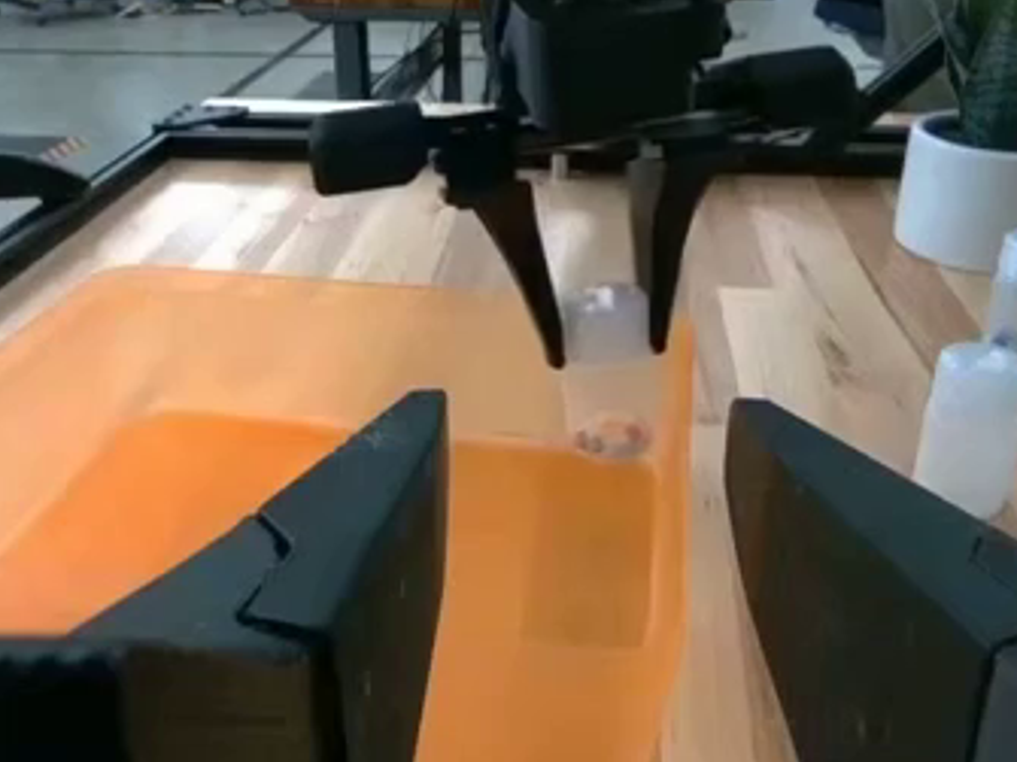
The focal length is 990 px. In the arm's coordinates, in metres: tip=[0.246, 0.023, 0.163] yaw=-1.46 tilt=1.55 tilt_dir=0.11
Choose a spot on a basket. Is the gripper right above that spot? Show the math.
Basket: pixel (141, 481)
Where the gripper would land: below the image
Error right in the image: about -0.164 m
Error up in the image: about 0.245 m
Image right, in the arm's axes = (cos(yaw), sin(yaw)) = (cos(-1.46), sin(-1.46)) = (0.111, -0.994)
Image up, in the arm's axes = (-sin(yaw), cos(yaw)) = (0.994, 0.111)
Move = error right * image right + error up * image up = -0.164 * (0.111, -0.994) + 0.245 * (0.994, 0.111) = (0.225, 0.190) m
Goal = tip + move = (0.246, 0.023) + (0.225, 0.190) = (0.471, 0.213) m
Distance to move = sqrt(0.225^2 + 0.190^2) = 0.294 m
Lined up (within 0.02 m)? 0.294 >= 0.02, so no
